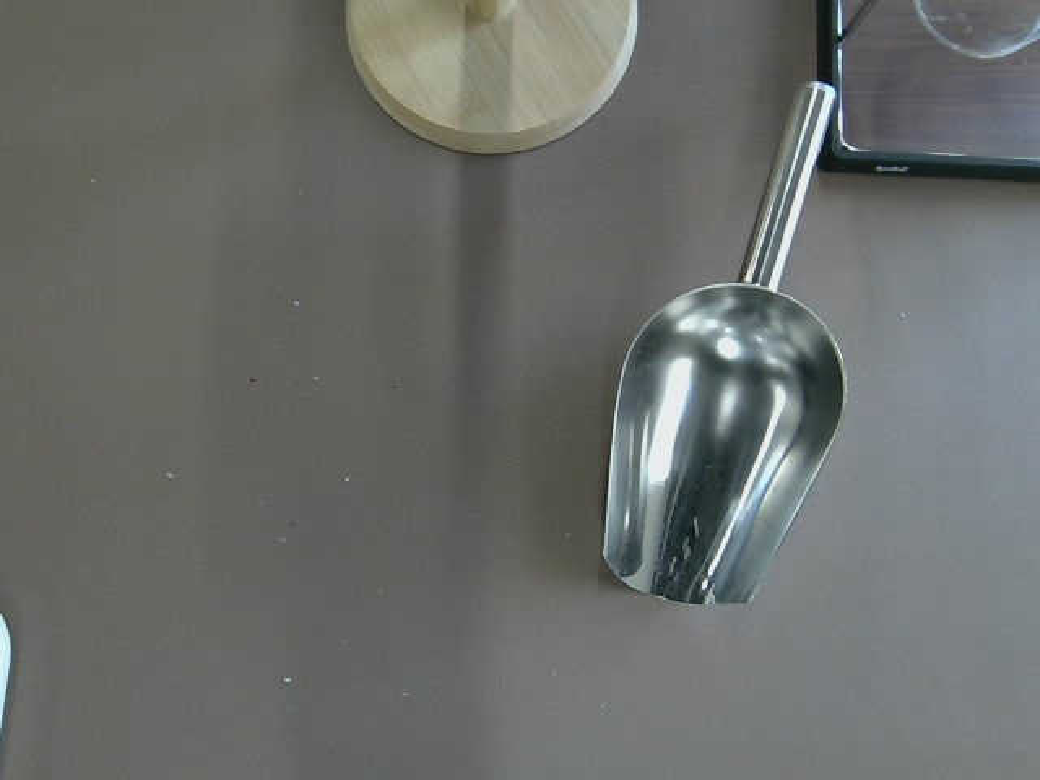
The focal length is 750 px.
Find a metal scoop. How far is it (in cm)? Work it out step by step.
Position in the image: (732, 394)
Edge pixels: (663, 597), (832, 90)
Apparent size = sqrt((832 - 663)**2 + (597 - 90)**2) = 534 px
Actual size ~ 23.7 cm
Depth = focal length * actual size / apparent size = 750 * 23.7 / 534 = 33.3 cm
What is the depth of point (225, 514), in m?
0.361
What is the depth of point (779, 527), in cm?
33.2
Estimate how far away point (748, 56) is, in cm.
39.3
